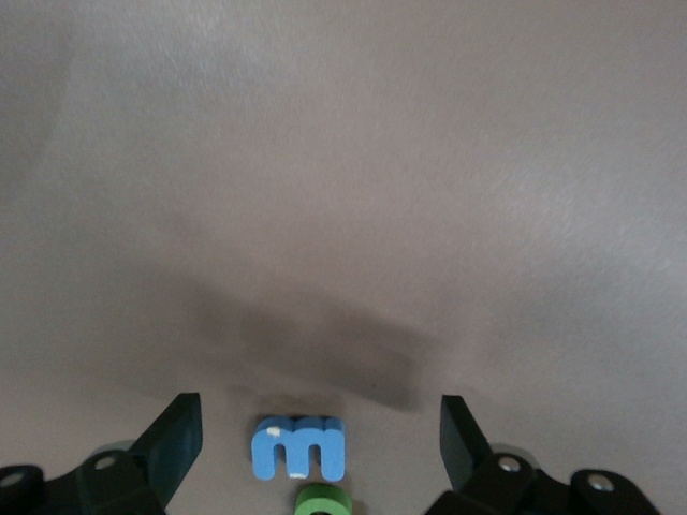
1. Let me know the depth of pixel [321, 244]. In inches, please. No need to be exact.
~6 inches.
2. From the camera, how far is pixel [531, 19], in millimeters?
~132 millimeters.
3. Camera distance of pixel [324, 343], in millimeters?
~159 millimeters.
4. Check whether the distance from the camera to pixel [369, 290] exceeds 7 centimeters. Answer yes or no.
Yes.
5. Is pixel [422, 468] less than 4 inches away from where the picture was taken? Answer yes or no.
No.
